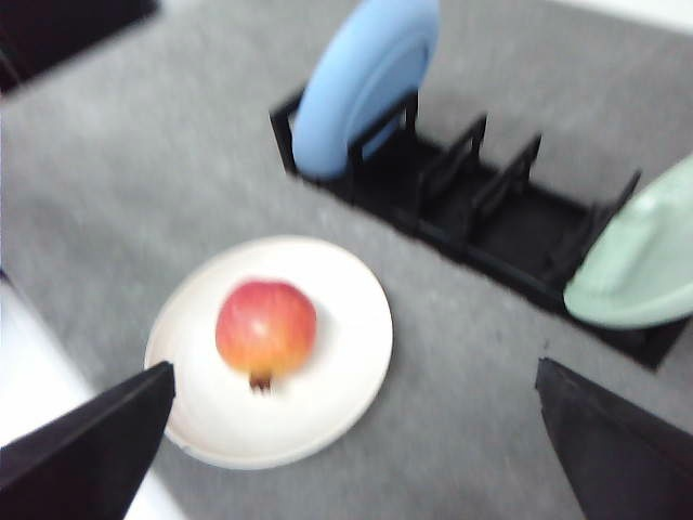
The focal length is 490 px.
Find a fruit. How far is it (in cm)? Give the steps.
Position in the image: (265, 328)
Edges: (229, 295), (304, 364)
Span in pixels = sqrt((304 - 229)**2 + (364 - 295)**2) = 102 px
Real span ~ 7.8 cm
Distance = focal length * real span / span in pixels = 490 * 7.8 / 102 = 37.5 cm
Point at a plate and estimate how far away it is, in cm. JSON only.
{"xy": [357, 326], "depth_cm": 41.4}
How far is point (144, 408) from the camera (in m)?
0.103
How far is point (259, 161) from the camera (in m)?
0.579
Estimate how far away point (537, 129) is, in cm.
55.8
